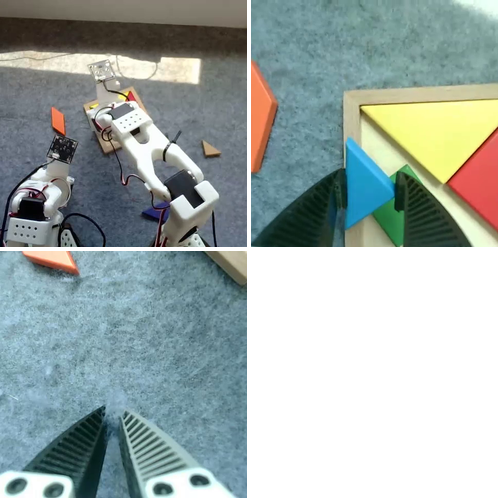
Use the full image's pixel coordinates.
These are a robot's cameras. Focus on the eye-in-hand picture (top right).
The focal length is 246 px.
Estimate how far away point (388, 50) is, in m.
0.17
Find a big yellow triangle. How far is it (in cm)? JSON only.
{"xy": [439, 131], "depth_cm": 14.7}
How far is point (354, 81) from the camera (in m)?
0.17
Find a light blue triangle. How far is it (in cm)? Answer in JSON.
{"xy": [363, 178], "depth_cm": 12.2}
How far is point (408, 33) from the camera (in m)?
0.17
